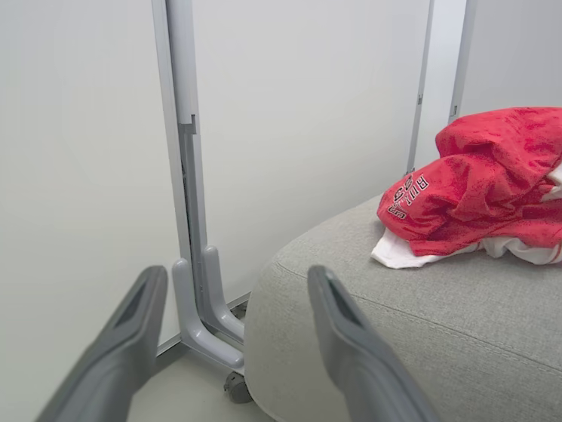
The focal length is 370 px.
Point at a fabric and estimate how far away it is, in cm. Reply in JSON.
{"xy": [497, 198], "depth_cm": 36.1}
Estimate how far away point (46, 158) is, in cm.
50.0
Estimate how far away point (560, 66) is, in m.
1.096
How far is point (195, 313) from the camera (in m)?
0.780
